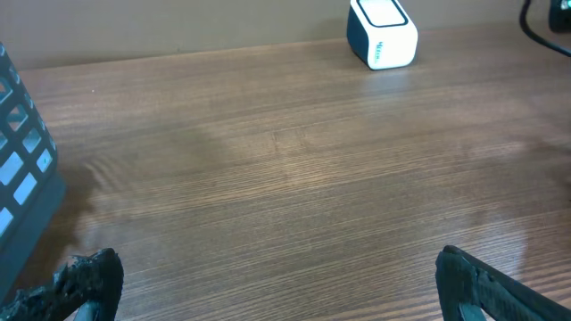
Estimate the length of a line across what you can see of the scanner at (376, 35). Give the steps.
Actual size ≈ 12.3 cm
Opposite edges: (346, 35), (417, 35)
Apparent size = 417 - 346 = 71 px
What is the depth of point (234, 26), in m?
0.54
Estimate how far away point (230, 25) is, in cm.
53.8
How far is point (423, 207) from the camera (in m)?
0.28
